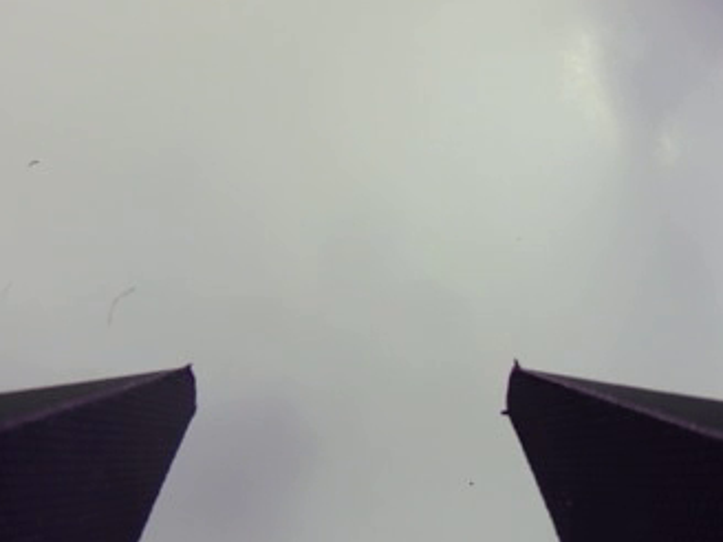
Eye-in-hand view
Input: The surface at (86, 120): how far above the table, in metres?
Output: 0.000 m.
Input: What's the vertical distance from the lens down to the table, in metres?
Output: 0.193 m.
